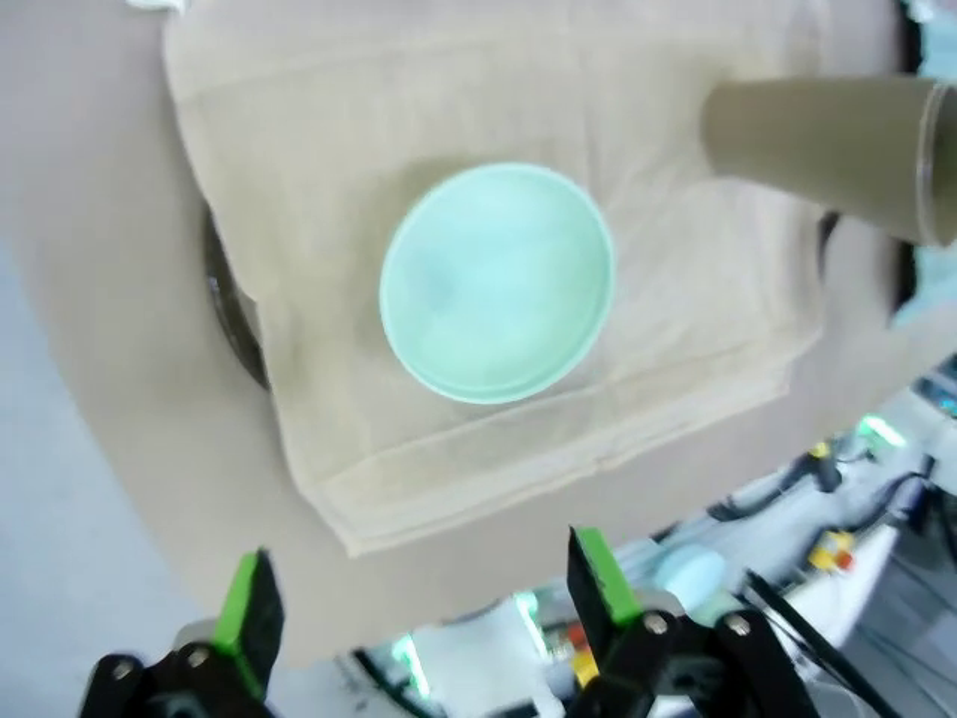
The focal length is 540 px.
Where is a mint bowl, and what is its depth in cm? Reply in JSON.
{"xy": [498, 281], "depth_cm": 27.0}
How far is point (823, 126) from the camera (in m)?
0.203
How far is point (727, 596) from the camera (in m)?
0.703
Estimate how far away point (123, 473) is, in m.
0.279
